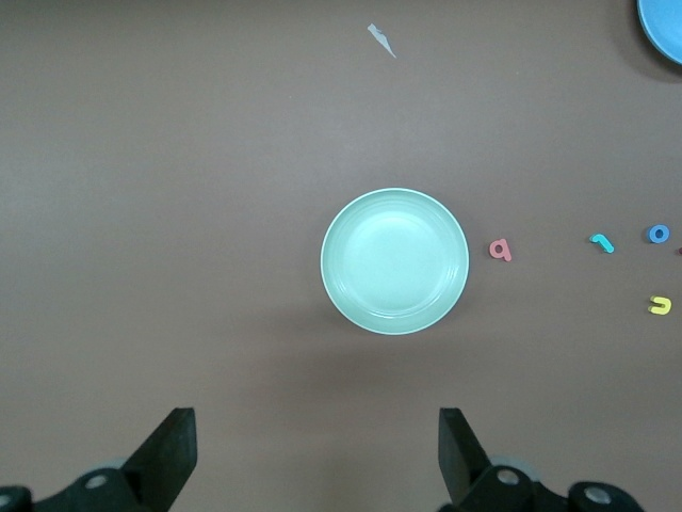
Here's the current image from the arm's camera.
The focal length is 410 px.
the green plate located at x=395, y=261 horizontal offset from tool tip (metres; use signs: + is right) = 0.080
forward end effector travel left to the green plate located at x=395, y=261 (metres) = 0.407
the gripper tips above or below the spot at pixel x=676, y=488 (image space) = above
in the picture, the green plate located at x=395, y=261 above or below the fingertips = above
